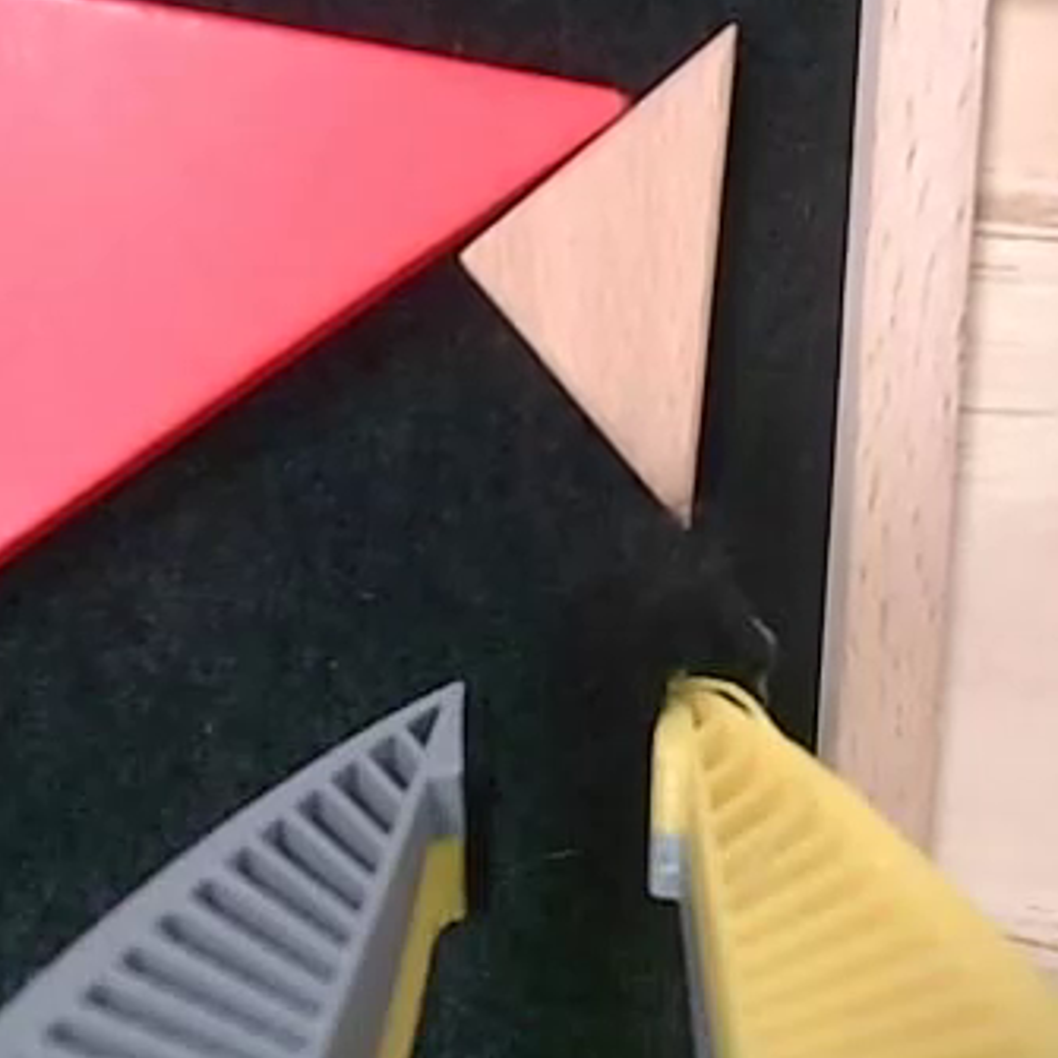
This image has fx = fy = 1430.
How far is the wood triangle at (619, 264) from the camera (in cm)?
13.6
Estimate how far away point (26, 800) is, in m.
0.144
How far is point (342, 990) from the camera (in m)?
0.090
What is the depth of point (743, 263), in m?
0.145
